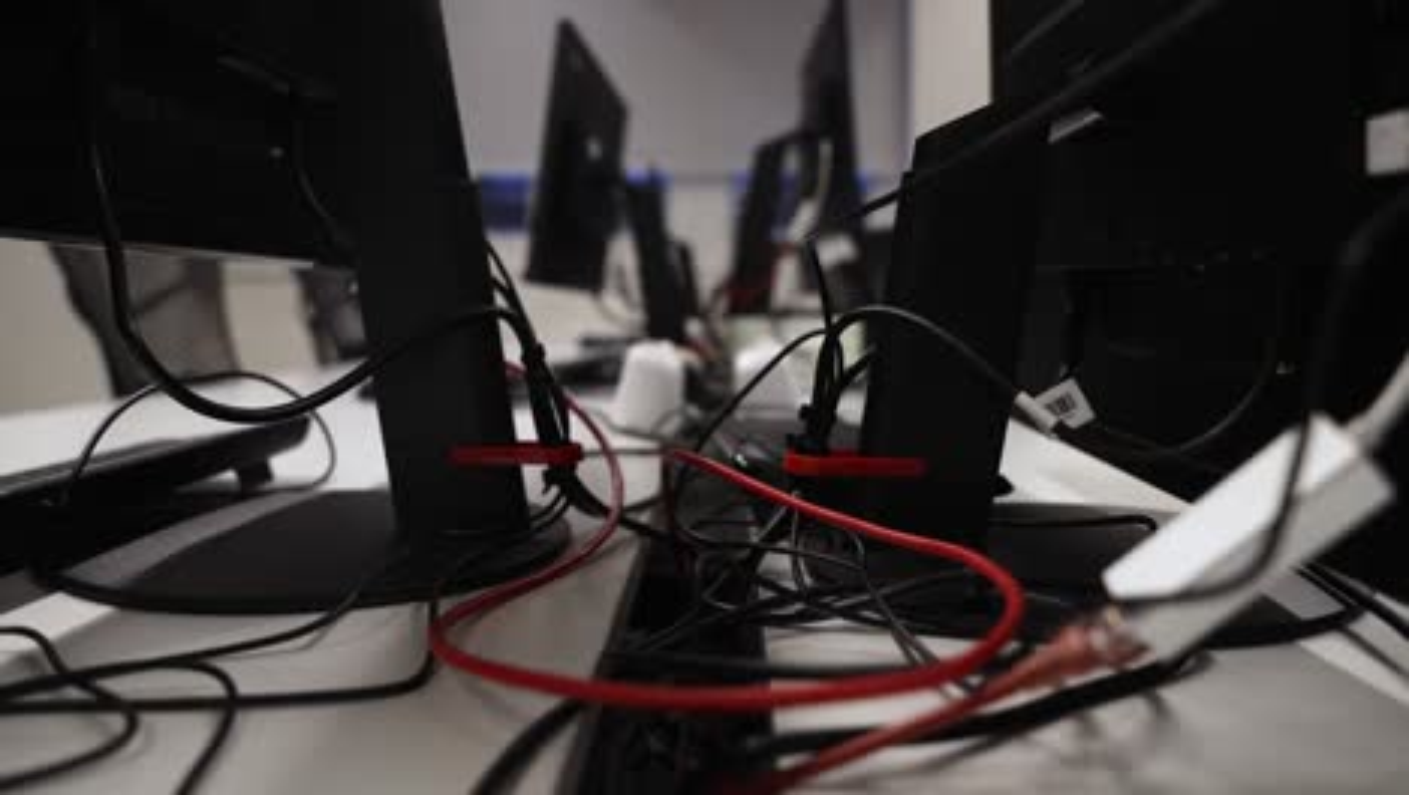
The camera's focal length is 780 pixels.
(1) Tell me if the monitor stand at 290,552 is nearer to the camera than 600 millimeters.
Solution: yes
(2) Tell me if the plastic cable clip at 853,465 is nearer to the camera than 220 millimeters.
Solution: no
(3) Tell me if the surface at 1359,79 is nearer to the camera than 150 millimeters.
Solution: no
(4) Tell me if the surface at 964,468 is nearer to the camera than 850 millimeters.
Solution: yes
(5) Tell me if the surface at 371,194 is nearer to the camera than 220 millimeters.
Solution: no
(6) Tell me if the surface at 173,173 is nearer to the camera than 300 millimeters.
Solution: no
